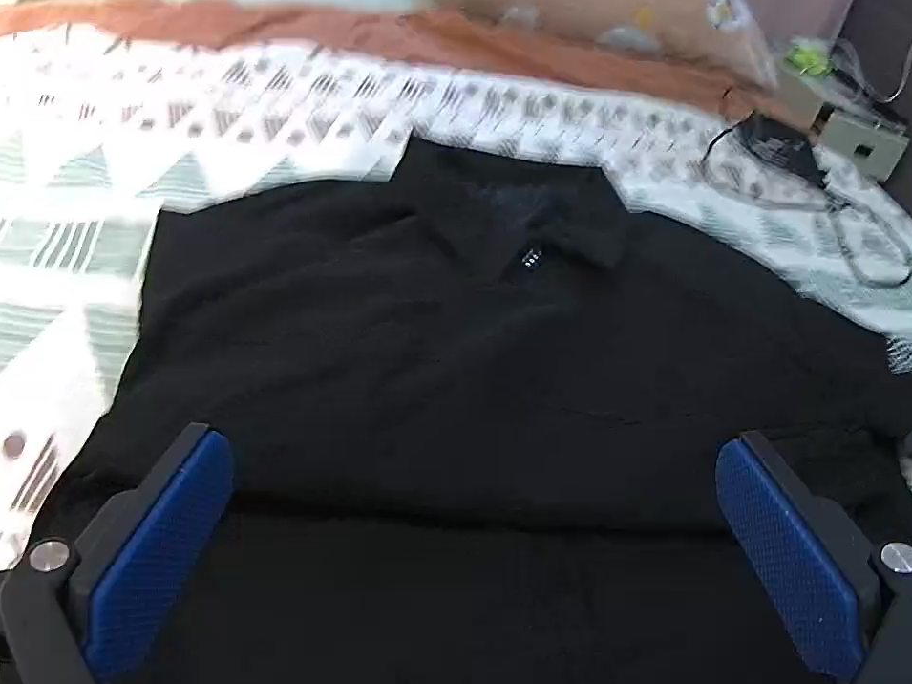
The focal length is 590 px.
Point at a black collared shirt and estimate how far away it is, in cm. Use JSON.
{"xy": [474, 610], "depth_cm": 20.9}
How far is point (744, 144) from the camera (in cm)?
67.5
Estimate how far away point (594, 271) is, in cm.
39.8
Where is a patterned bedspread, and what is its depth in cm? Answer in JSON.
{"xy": [2, 183], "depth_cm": 34.2}
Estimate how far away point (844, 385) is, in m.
0.347
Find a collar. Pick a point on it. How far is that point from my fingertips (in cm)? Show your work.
Where the fingertips would meet: at (466, 417), depth ≈ 13.1 cm
Collar: at (484, 205), depth ≈ 42.7 cm
Forward = object depth - fingertip depth = 42.7 - 13.1 = 29.6 cm
Right of the fingertips ≈ 1.3 cm
Down from the fingertips ≈ -7.6 cm
Straight-line distance = √(forward² + right² + down²) = √(29.6² + 1.3² + (-7.6)²) = 30.6 cm
